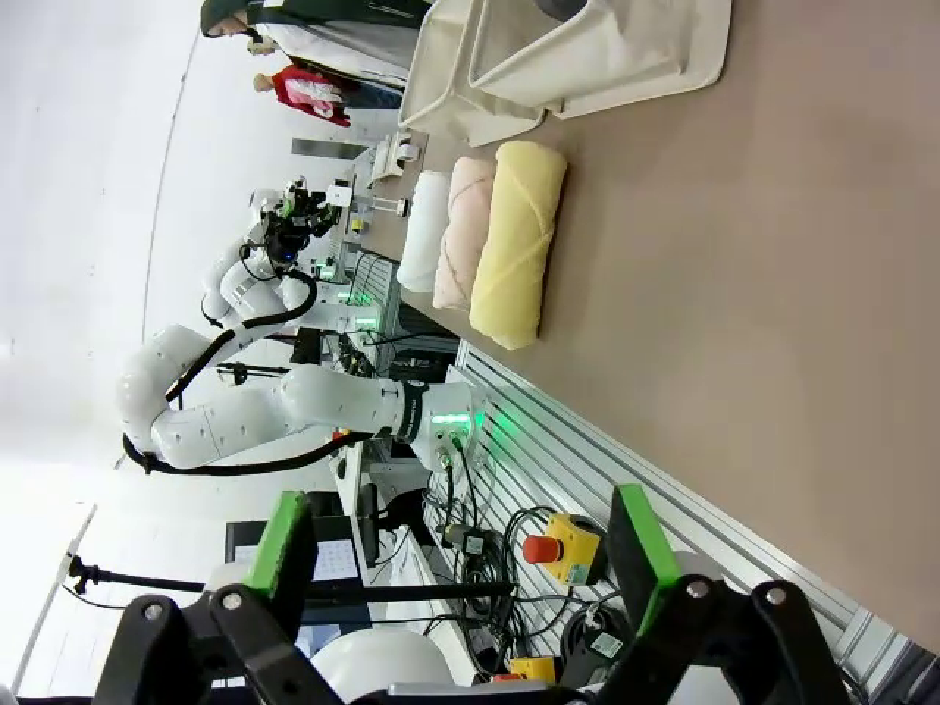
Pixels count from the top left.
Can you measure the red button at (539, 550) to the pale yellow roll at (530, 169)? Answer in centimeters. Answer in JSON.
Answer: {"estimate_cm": 46.4}
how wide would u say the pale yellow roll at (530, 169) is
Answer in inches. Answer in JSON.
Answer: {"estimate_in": 2.7}
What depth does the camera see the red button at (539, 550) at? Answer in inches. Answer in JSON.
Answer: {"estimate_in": 25.5}
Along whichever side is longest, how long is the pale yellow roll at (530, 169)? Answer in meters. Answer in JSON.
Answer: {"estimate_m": 0.225}
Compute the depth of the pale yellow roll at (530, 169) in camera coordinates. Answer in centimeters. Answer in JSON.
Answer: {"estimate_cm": 53.9}
